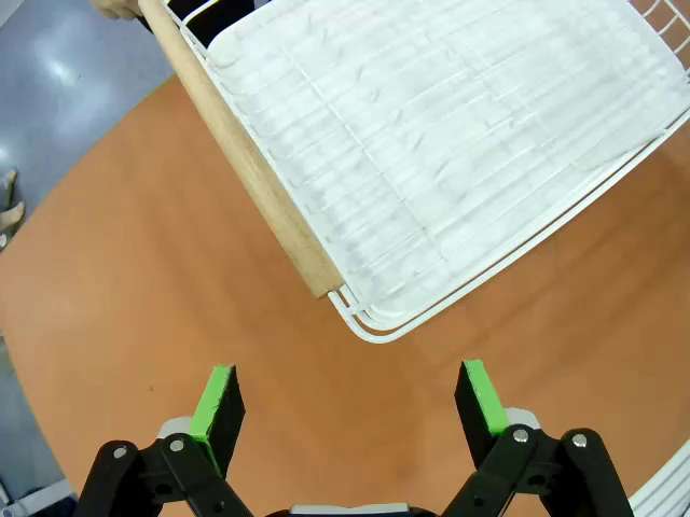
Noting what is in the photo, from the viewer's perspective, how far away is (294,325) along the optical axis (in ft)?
0.97

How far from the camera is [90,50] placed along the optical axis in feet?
4.39

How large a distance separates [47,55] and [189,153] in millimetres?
2009

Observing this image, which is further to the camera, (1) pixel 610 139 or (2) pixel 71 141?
(2) pixel 71 141

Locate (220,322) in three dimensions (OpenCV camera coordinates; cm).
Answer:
(-10.0, 4.7, 30.4)

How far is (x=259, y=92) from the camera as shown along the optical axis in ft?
1.04

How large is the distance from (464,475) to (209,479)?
0.831ft

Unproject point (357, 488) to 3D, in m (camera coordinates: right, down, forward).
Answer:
(0.011, 0.178, 0.277)

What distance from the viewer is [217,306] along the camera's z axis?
30.6cm

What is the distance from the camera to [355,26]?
1.034 feet

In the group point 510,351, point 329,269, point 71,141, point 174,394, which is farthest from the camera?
point 71,141

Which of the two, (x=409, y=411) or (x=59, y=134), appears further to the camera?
(x=59, y=134)

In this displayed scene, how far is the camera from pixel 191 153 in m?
0.32

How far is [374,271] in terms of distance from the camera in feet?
0.95

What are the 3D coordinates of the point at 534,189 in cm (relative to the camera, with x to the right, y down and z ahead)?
(15.0, -6.0, 28.1)

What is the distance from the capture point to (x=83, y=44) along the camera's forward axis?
135.3 cm

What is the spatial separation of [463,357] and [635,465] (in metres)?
0.21

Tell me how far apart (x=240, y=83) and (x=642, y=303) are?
0.40 m

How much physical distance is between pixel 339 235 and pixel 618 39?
1.172 ft

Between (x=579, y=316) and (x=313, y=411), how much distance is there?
0.22 m

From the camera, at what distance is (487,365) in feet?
0.90

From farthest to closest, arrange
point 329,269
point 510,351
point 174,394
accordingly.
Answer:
1. point 174,394
2. point 510,351
3. point 329,269

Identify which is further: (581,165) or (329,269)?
(581,165)
